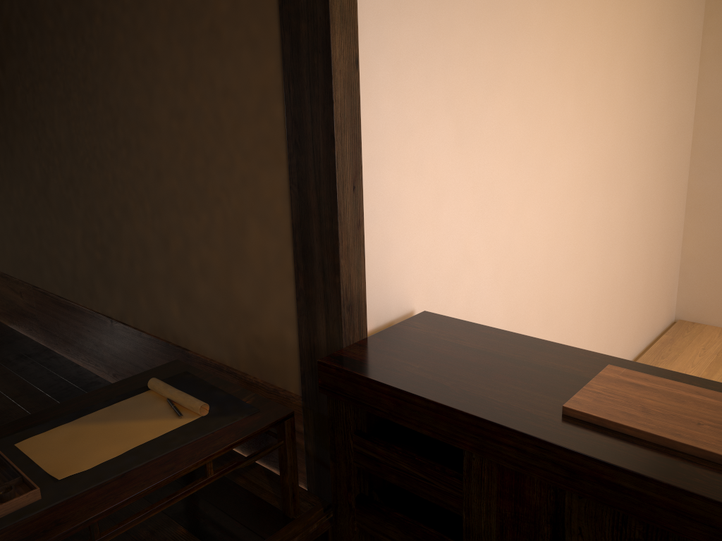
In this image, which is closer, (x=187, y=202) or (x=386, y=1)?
(x=386, y=1)

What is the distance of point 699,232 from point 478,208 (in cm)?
284

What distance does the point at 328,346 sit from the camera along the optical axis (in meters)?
1.78

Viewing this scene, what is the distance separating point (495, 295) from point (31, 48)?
2.21 metres

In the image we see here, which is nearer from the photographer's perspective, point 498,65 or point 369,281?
point 369,281

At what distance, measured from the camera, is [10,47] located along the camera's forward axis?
2.81 m

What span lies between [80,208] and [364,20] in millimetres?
1630

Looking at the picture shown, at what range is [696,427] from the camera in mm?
1236

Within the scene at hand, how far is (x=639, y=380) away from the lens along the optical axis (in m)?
1.45

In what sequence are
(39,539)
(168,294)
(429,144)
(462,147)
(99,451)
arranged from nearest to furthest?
1. (39,539)
2. (99,451)
3. (429,144)
4. (462,147)
5. (168,294)

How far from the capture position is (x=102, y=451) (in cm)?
161

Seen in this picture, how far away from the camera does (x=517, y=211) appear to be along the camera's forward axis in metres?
2.48

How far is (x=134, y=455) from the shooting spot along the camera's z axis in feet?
5.21

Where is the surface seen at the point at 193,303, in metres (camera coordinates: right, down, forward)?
(-0.60, 0.18, 2.23)

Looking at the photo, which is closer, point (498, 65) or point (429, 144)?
point (429, 144)

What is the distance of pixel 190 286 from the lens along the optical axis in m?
2.22

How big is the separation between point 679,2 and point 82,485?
388 cm

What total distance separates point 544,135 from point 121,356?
79.1 inches

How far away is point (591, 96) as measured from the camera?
2.87 m

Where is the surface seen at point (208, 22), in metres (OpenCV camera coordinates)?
(-0.45, -0.68, 1.86)

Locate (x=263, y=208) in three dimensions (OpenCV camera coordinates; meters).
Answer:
(-0.29, -0.13, 1.87)

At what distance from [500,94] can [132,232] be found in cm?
149

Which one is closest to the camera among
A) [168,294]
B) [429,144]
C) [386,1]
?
[386,1]
